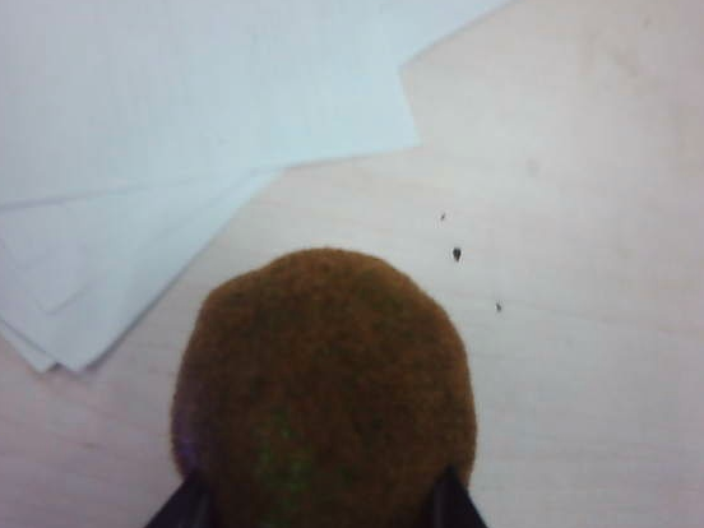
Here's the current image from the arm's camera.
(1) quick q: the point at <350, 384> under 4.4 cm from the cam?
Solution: no
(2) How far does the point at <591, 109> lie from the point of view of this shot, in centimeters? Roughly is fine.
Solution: 24 cm
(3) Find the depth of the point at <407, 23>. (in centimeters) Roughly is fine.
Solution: 23 cm
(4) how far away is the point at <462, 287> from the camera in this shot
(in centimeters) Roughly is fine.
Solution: 20 cm
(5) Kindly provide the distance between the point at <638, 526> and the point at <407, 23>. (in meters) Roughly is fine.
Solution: 0.20 m
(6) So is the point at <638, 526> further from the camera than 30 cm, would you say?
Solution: no
